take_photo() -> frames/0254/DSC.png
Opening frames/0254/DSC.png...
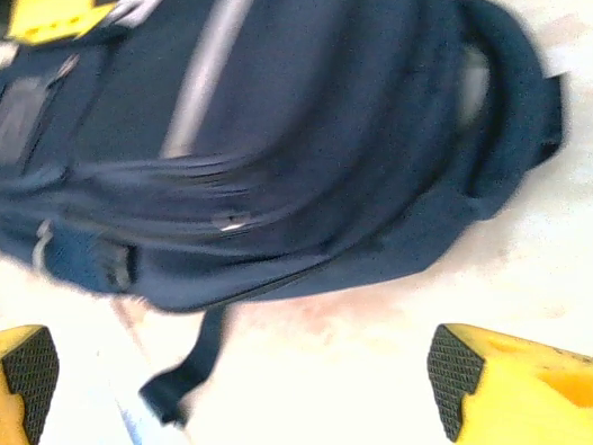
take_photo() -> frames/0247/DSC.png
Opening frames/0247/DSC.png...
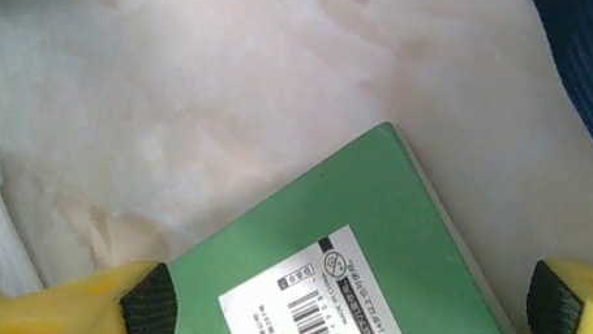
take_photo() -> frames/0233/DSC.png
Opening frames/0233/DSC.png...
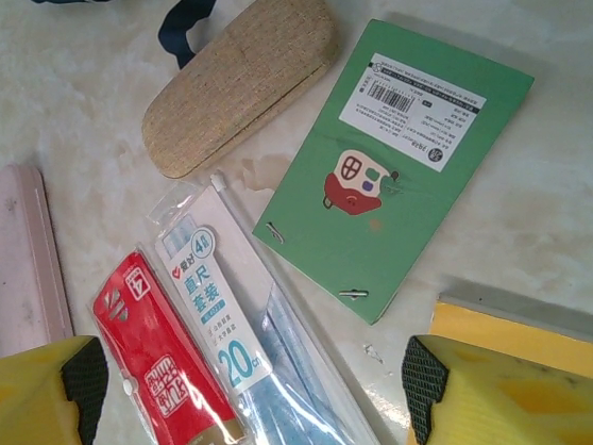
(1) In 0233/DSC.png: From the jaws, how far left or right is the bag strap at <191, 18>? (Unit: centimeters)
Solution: 4.6 cm left to line up with the bag strap at <191, 18>.
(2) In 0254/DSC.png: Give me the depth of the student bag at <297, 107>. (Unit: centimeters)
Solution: I'd estimate 20.5 cm.
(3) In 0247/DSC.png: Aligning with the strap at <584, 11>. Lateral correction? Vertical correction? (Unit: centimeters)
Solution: Shift it 3.5 cm right and 5.0 cm up.
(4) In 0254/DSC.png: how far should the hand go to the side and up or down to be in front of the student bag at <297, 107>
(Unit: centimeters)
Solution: Just 2.6 cm right and 1.3 cm up.
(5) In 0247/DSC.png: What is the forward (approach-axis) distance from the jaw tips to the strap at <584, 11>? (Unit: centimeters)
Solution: 0.5 cm along the approach axis.
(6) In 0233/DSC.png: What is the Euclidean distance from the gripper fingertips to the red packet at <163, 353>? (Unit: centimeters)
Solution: 24.7 cm.
